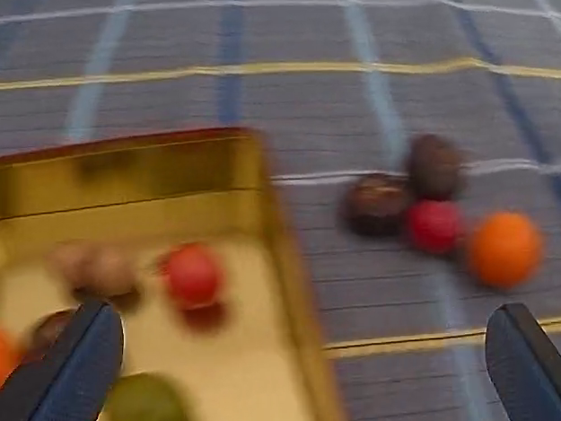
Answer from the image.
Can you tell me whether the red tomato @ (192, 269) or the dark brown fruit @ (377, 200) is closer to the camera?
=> The red tomato.
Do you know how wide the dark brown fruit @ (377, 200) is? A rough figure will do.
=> 36 millimeters.
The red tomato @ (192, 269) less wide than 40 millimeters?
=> Yes.
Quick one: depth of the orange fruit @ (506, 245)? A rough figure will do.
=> 255 millimeters.
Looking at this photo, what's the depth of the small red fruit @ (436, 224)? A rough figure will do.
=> 273 millimeters.
